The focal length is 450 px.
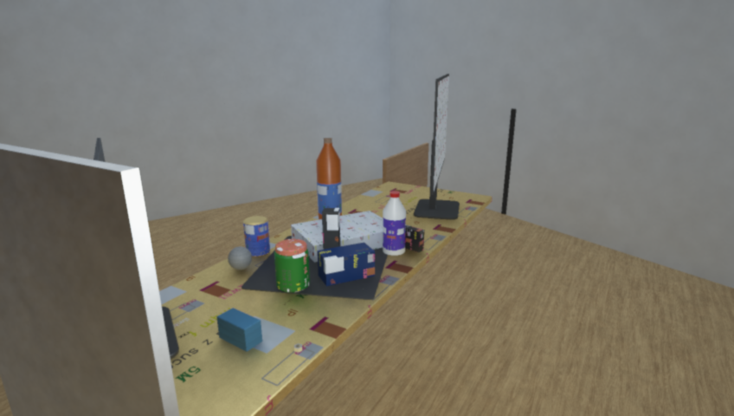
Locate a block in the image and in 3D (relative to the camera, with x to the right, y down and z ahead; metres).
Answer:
(240,329), at (-0.259, 0.248, 0.915)

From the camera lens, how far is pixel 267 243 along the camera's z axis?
138.2 cm

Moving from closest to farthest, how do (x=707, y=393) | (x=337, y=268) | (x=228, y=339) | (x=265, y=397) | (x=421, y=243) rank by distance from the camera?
(x=265, y=397)
(x=228, y=339)
(x=337, y=268)
(x=421, y=243)
(x=707, y=393)

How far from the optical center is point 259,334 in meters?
0.944

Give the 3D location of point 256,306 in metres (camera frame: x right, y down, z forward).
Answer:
(-0.270, 0.240, 1.096)

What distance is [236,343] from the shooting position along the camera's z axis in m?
0.936

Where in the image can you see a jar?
(292,265)

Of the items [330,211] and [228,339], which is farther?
[330,211]

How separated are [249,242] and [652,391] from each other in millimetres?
1967

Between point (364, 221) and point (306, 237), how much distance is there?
9.00 inches

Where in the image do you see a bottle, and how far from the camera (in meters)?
(328, 178), 1.576 meters

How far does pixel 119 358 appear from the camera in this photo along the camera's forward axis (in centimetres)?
60.7

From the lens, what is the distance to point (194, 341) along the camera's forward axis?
3.153ft

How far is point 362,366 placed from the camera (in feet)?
7.388

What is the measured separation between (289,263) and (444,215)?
0.768 meters

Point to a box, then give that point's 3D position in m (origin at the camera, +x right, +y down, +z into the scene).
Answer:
[331,228], at (-0.100, 0.057, 1.245)

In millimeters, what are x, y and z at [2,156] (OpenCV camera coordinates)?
(-506, -71, 621)

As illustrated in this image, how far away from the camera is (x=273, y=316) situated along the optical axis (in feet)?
3.448

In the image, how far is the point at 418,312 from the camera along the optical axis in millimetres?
2730

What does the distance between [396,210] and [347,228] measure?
0.643 feet

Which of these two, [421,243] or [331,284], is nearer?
[331,284]
